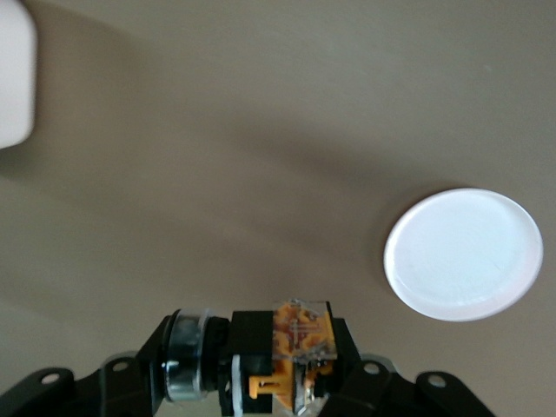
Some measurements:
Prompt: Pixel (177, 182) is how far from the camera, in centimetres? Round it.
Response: 47cm

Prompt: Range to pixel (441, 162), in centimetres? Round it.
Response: 41cm

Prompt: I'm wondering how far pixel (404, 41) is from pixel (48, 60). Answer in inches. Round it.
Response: 18in

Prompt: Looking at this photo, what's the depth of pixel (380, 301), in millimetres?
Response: 483mm

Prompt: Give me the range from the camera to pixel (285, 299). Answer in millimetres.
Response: 506mm

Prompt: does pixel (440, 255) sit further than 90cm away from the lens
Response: no

